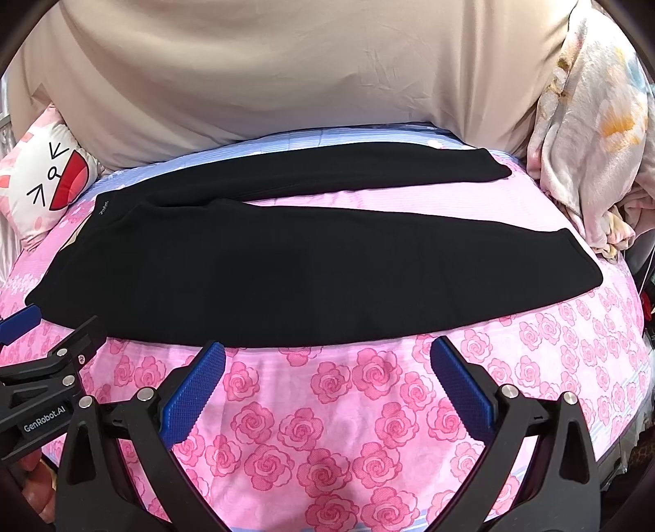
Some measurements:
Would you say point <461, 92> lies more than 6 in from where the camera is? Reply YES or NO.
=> YES
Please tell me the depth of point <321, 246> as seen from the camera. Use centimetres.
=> 25.5 cm
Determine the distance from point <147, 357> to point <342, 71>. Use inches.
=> 20.1 in
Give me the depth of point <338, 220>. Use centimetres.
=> 28.2 cm
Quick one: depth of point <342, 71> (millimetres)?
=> 358 mm
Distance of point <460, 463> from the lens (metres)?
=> 0.112 m
